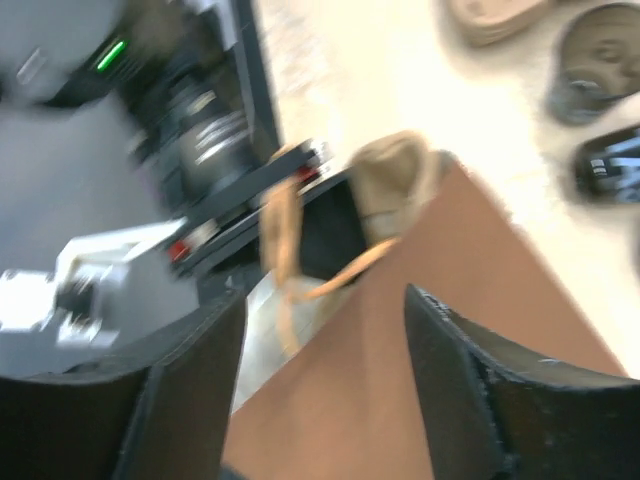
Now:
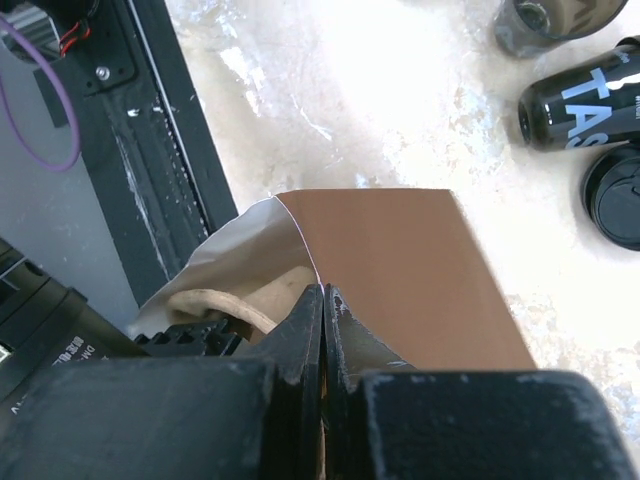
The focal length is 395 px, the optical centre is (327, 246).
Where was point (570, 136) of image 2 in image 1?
[619, 187]
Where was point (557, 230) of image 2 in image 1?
[617, 287]
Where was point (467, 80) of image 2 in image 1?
[524, 143]
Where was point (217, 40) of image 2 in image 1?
[310, 104]
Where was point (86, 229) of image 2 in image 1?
hidden
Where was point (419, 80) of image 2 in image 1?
[479, 141]
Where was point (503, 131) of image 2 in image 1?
[558, 188]
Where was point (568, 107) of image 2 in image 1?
[615, 160]
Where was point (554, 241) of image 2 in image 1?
[614, 298]
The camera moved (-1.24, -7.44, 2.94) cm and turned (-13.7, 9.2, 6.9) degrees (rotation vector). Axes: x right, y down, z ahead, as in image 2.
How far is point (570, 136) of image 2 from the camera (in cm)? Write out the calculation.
Same point in image 1: (619, 187)
Lens distortion: small
With the camera's turn undone = (619, 187) rotated by (13.7, -9.2, -6.9) degrees = (533, 65)
Shift in y = 65 - 136 = -71 px
Pixels from centre = 65 - 246 = -181 px
Depth = (focal length * move down - pixels from centre * move ahead) / shift = (395 * (-7.44) - (-181) * 2.94) / (-71) = (-2938.8 - (-532.14)) / (-71) = -2406.66 / (-71) = 33.9 cm
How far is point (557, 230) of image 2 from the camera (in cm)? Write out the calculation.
Same point in image 1: (617, 287)
Lens distortion: small
With the camera's turn undone = (617, 287) rotated by (13.7, -9.2, -6.9) degrees = (529, 164)
Shift in y = 164 - 230 = -66 px
Pixels from centre = 164 - 246 = -82 px
Depth = (focal length * move down - pixels from centre * move ahead) / shift = (395 * (-7.44) - (-82) * 2.94) / (-66) = (-2938.8 - (-241.08)) / (-66) = -2697.72 / (-66) = 40.9 cm
